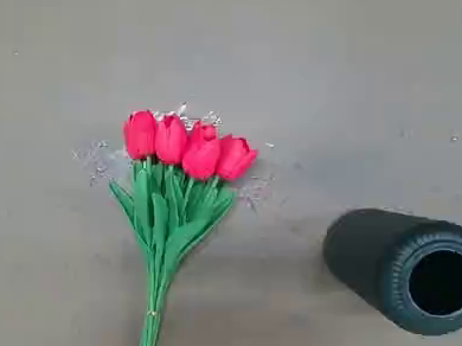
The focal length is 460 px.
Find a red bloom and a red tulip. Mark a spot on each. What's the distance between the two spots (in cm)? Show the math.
Red bloom: at (237, 157), depth ≈ 50.6 cm
Red tulip: at (172, 133), depth ≈ 50.5 cm
Offset across the image ≈ 7.6 cm
Depth offset = 50.6 - 50.5 = 0.1 cm
Total distance = √(offset across the image² + depth offset²) = √(7.6² + 0.1²) = 7.6 cm
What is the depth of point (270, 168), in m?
0.539
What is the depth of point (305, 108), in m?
0.530
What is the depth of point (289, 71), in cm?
52.5
